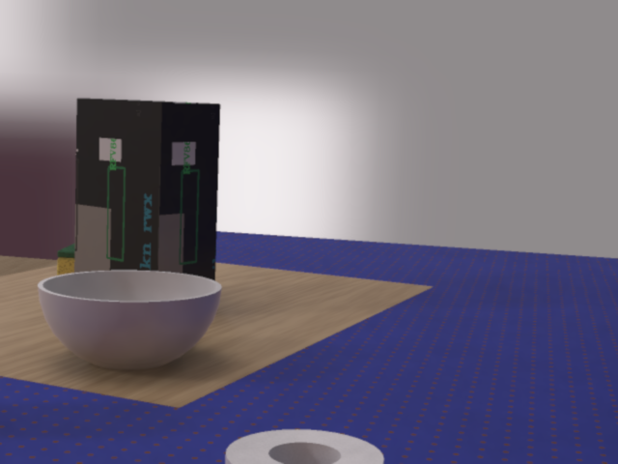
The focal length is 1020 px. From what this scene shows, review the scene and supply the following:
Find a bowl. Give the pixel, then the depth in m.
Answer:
(128, 322), 0.616 m

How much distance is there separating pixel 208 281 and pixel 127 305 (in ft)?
0.316

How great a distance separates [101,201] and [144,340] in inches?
9.75

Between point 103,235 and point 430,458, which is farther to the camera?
point 103,235

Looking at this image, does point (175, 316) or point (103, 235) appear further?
point (103, 235)

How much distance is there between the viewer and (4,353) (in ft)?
2.233

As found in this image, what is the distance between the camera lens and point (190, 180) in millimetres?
828

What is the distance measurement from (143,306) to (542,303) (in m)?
0.460

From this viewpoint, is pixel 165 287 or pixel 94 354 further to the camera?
pixel 165 287

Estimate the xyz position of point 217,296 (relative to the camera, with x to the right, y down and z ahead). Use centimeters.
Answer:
(-5.9, 4.1, 66.1)

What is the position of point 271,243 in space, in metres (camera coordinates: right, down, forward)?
(-0.047, 0.014, 1.292)

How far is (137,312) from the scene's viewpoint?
2.017 ft

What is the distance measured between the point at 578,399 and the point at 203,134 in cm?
37.4

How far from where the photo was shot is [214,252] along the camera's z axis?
0.860m

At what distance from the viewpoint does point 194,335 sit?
0.649 m

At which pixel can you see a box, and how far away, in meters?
(147, 186), 0.810 meters

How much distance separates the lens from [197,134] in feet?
2.719

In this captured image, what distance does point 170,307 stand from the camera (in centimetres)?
62.3

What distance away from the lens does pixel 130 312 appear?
61.4 centimetres
